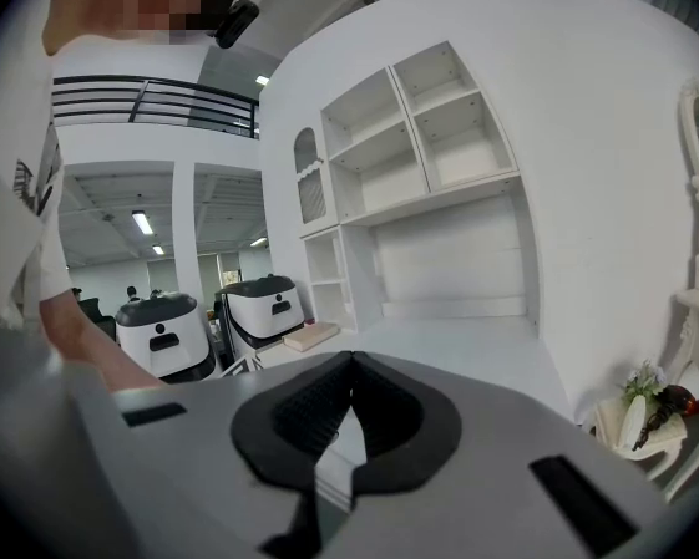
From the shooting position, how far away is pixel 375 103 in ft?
2.401

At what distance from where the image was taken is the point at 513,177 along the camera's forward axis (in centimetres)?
39.5

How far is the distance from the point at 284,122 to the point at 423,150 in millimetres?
1666

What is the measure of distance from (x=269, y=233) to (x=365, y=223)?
141.1cm

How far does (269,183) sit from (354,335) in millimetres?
1789

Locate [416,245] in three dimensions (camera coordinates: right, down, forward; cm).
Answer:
(33.4, -16.5, 88.6)

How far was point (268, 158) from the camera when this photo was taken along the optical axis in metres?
1.716

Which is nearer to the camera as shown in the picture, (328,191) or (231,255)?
(328,191)

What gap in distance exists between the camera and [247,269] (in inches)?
236.83

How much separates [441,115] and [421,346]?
2.794ft

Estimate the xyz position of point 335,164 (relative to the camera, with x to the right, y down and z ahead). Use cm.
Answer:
(-6.9, -54.9, 80.5)

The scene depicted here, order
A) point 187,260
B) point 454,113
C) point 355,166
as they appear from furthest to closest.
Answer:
point 187,260 → point 355,166 → point 454,113

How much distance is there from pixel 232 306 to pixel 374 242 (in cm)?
107.5

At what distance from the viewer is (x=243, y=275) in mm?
5915

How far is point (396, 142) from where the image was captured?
0.683 metres

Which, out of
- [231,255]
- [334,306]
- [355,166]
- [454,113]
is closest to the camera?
[454,113]

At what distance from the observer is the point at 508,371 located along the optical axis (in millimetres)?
360

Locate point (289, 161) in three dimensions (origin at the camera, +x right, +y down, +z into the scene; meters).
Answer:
(-0.540, -1.043, 1.441)

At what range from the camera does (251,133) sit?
188.3 cm

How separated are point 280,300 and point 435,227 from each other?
112.6cm

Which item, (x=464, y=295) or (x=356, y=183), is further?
(x=356, y=183)

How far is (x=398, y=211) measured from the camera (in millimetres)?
708
